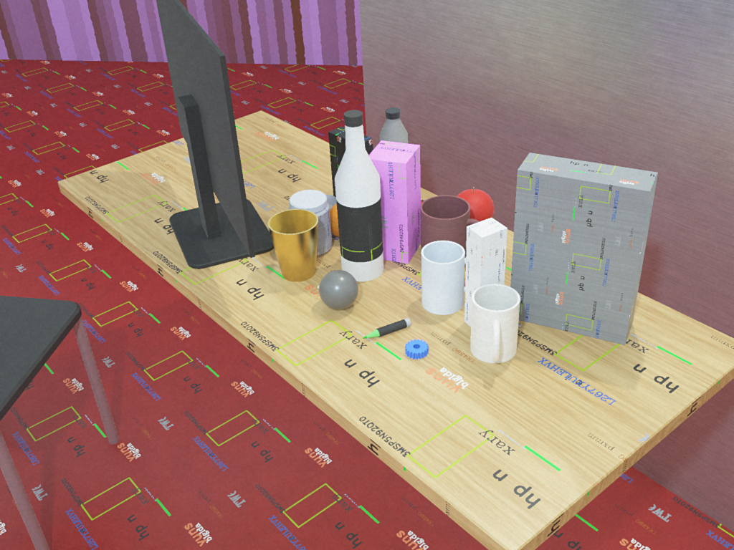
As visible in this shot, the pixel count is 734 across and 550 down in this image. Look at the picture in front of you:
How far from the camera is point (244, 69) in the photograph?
467.8 cm

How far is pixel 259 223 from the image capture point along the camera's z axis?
1.615 m

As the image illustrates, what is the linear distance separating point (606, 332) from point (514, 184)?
0.809 m

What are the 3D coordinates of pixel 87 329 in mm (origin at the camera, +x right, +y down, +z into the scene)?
(-922, 181, 2690)

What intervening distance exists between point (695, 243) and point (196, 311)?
165.6cm

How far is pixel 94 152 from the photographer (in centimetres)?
383.3

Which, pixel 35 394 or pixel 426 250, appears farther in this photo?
pixel 35 394

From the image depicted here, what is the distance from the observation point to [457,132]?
209.9 cm

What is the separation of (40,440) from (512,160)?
4.897 ft

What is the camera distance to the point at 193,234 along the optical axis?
5.217 feet

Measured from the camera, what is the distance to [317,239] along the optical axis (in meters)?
1.496

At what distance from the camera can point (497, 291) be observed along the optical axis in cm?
125.4

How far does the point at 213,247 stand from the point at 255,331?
27.3 centimetres

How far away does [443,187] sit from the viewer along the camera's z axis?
2232 millimetres

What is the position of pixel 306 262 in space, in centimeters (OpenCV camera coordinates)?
(-10.6, -2.2, 143.3)

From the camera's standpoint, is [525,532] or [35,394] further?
[35,394]

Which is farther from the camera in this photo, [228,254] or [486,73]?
[486,73]
